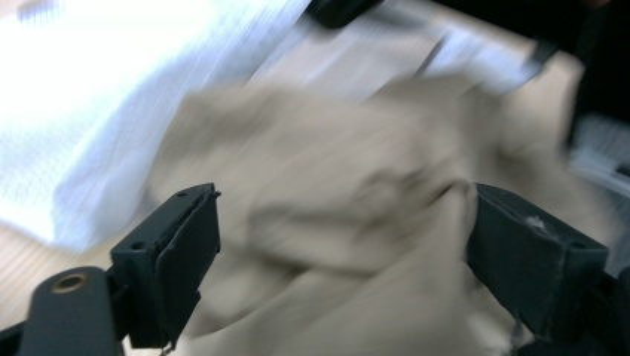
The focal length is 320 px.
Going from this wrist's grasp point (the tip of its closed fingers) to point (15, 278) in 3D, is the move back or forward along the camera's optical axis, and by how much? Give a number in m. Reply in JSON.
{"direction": "forward", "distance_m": 0.102}

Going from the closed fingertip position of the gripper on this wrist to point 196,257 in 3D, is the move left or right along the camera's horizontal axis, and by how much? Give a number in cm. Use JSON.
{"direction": "left", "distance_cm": 3.9}

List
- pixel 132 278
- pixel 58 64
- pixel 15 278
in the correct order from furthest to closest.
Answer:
pixel 58 64, pixel 15 278, pixel 132 278

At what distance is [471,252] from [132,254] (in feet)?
0.261

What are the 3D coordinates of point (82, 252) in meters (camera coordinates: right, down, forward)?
(-0.163, 0.052, 0.224)

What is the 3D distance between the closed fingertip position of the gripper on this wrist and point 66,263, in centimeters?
21.8

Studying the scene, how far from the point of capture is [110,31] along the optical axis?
340mm

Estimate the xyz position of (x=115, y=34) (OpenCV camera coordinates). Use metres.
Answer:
(-0.211, -0.152, 0.338)

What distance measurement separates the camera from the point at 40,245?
0.743 feet

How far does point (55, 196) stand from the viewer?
0.758 feet

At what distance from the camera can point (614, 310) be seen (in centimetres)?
5.4

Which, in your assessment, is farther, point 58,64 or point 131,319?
point 58,64

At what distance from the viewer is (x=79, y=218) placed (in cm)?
22.7

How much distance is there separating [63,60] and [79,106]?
71 mm

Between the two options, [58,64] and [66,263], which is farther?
[58,64]

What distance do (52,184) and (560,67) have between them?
19.54 inches

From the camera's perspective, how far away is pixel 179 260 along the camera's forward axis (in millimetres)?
72

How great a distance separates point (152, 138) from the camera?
0.849 feet

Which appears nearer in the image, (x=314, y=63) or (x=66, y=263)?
(x=66, y=263)

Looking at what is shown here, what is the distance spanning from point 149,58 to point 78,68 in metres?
0.066

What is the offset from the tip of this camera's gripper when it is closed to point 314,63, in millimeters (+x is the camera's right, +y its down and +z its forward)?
(-11, -125, 213)

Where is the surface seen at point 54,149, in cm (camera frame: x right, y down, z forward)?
(-21.3, -2.4, 26.1)

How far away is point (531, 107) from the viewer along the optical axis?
1.036 feet

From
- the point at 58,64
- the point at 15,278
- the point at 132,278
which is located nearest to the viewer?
the point at 132,278

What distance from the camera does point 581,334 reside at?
0.062 meters

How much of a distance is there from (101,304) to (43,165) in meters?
0.267
